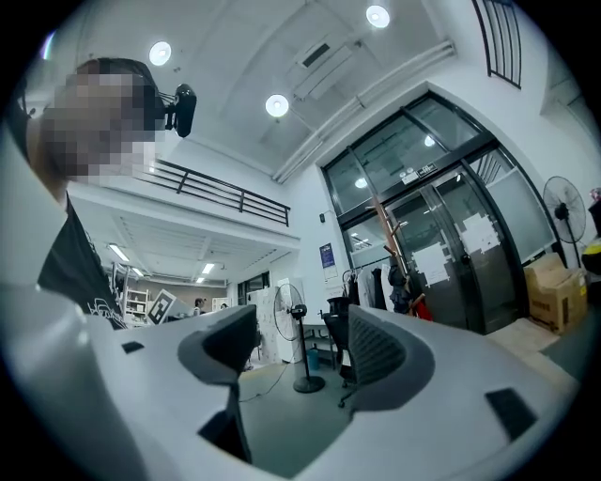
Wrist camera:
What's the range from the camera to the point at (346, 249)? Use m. The point at (346, 249) sits about 2.662 m away.
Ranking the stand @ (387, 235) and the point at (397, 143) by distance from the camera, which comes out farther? the point at (397, 143)
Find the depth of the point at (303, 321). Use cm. It's about 273.9 cm away.
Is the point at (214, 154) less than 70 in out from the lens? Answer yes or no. No.
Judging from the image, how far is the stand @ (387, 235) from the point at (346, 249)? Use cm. Close to 200.7 cm.
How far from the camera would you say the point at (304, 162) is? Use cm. Around 351.2 cm.
